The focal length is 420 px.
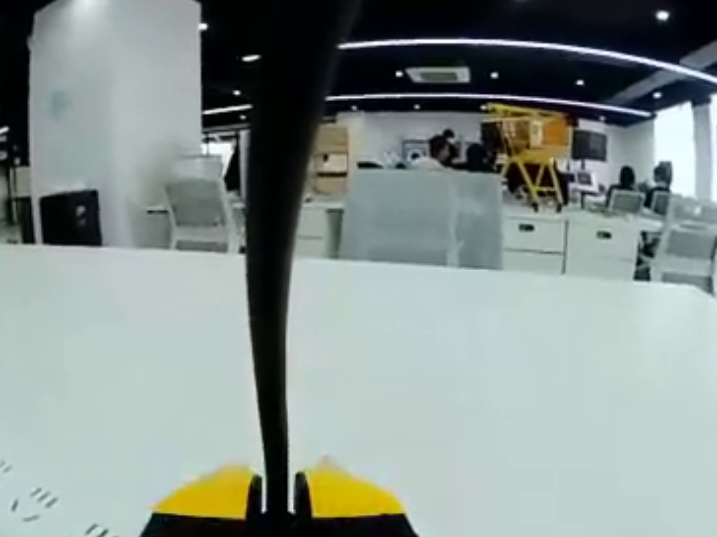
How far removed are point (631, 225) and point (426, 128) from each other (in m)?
4.252

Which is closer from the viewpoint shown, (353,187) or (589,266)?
(353,187)

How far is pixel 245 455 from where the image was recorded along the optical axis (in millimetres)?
197

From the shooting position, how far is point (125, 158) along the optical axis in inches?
93.02

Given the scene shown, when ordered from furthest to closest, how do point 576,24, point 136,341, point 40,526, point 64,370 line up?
point 576,24, point 136,341, point 64,370, point 40,526

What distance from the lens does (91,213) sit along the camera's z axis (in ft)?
7.352

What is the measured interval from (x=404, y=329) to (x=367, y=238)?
2.629 feet

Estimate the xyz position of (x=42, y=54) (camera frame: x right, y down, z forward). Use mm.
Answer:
(-2381, -1747, 2230)

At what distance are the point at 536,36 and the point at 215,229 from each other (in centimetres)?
464.3

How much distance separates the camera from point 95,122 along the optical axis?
2243 millimetres

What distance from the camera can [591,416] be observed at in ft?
0.767

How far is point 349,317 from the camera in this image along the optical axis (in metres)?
0.423

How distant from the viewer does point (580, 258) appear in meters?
1.817

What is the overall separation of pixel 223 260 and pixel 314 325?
0.356 m

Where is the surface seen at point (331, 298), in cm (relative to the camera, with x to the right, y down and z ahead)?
(-3.1, 3.5, 48.7)

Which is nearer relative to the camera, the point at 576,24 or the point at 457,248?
the point at 457,248

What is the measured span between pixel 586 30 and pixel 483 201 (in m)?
4.581

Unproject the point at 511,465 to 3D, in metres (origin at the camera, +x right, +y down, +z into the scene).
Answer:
(0.086, 0.103, 0.195)

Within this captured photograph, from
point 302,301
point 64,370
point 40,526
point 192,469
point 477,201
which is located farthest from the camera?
point 477,201

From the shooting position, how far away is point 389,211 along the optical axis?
1162 millimetres

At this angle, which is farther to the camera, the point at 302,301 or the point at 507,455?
the point at 302,301

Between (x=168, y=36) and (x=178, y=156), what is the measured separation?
99.5 cm

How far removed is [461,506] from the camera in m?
0.167
